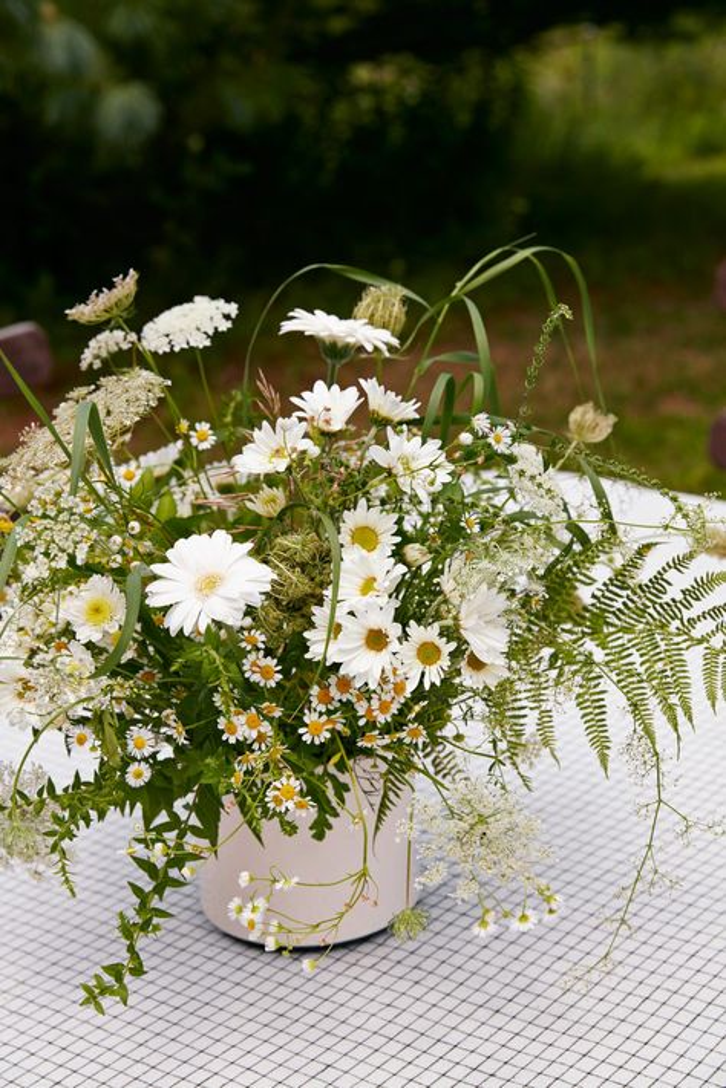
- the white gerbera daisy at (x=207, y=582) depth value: 1.568 meters.
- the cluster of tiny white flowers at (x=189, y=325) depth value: 1.745 meters.
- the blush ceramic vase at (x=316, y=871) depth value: 1.717 meters.
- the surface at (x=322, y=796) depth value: 1.646 meters.
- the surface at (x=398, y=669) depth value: 1.600 meters.
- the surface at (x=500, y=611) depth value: 1.627 meters.
